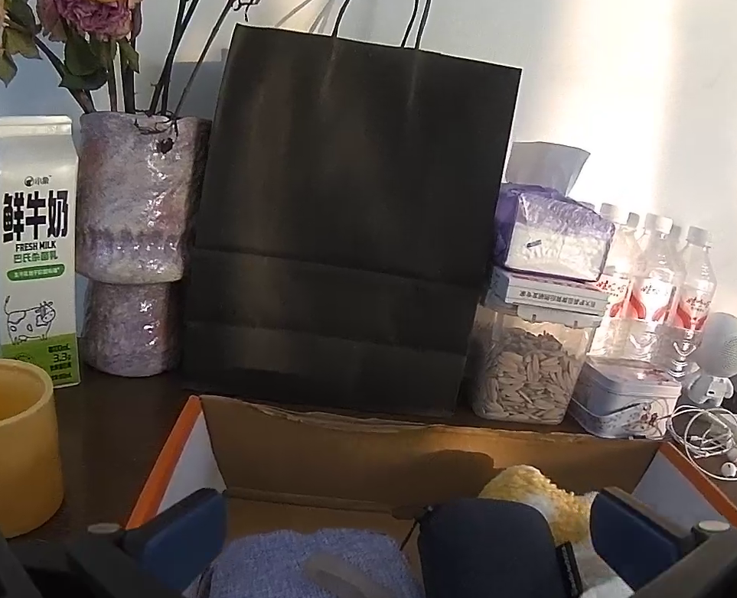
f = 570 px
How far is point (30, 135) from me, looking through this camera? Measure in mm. The depth is 402 mm.
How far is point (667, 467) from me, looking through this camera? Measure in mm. The depth is 351 mm.
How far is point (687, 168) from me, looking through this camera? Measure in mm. The depth is 608 mm.
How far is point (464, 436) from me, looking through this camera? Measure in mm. The depth is 354 mm.
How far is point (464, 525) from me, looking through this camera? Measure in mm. The depth is 237 mm.
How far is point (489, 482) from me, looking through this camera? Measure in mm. The depth is 329 mm.
